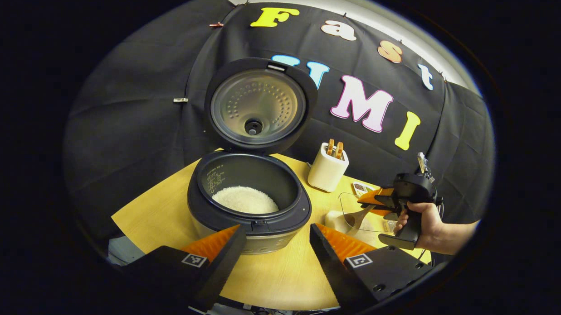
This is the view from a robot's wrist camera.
closest to cam between pixel <386, 175> and pixel <359, 86>? Answer in a sentence.
Answer: When pixel <386, 175> and pixel <359, 86> are compared by distance to the camera, the closer is pixel <359, 86>.
closest to cam between pixel <235, 140> and pixel <199, 245>? Answer in a sentence.
Answer: When pixel <235, 140> and pixel <199, 245> are compared by distance to the camera, the closer is pixel <199, 245>.
closest to cam between pixel <247, 92> and pixel <292, 126>? Answer in a sentence.
Answer: When pixel <247, 92> and pixel <292, 126> are compared by distance to the camera, the closer is pixel <247, 92>.
Tell me the distance from the camera to pixel <302, 166>. Answer in a sentence.
Answer: Pixel <302, 166> sits 29.0 inches from the camera.
